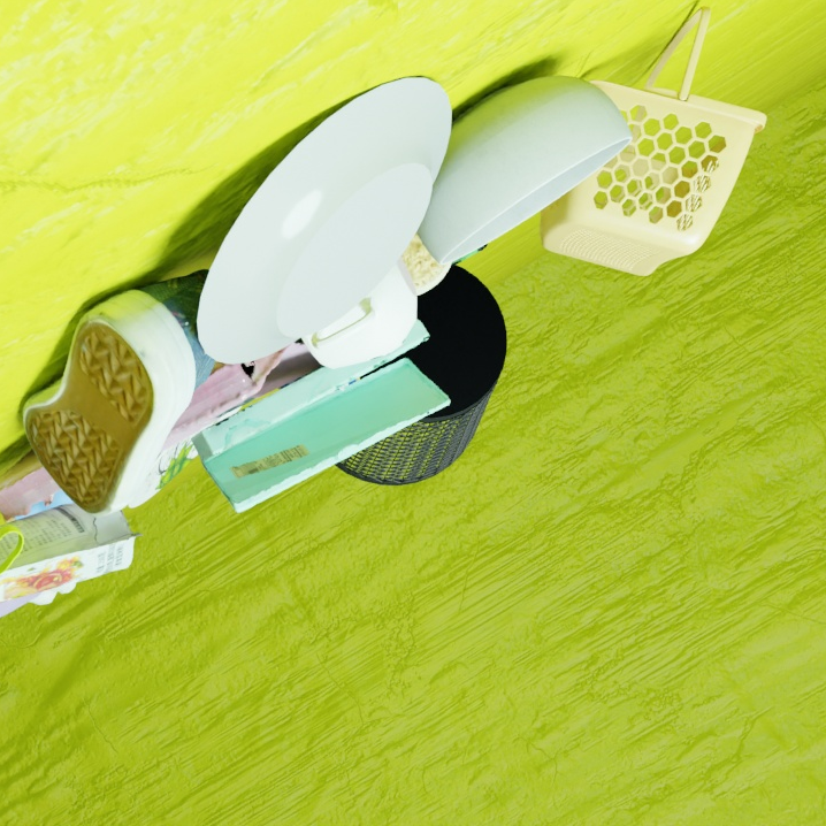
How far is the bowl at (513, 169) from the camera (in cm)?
62.4
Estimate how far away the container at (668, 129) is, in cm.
79.0
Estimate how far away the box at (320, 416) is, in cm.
78.6
